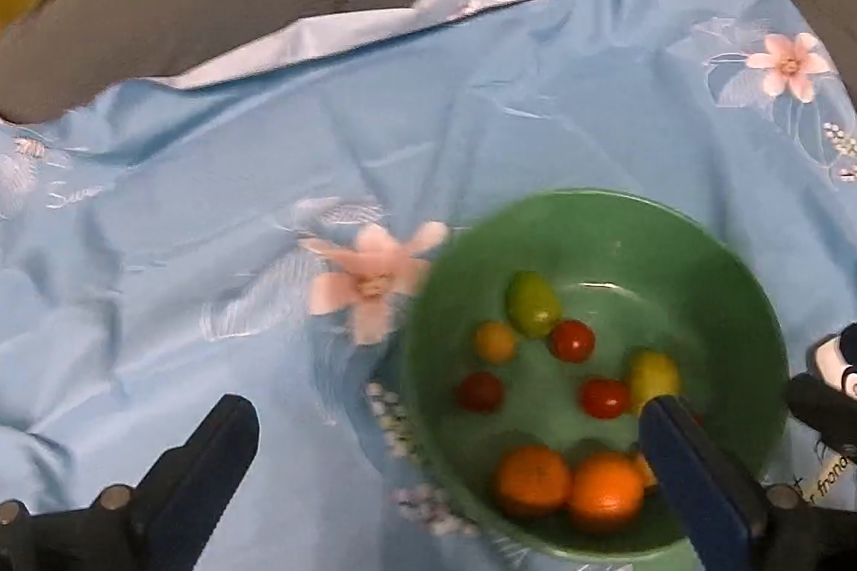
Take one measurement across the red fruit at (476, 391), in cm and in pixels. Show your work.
Physical size ≈ 2.8 cm
Edges: (457, 391), (505, 391)
Apparent size = 505 − 457 = 48 px
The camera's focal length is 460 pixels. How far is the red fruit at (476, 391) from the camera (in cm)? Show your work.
Depth = focal length × physical size ÷ apparent size = 460 × 2.8 ÷ 48 = 26.8 cm
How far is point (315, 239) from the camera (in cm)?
30.9
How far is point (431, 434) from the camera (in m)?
0.21
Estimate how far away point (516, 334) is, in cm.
29.7
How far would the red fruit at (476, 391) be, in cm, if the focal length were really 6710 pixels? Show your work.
Depth = focal length × physical size ÷ apparent size = 6710 × 2.8 ÷ 48 = 391.4 cm
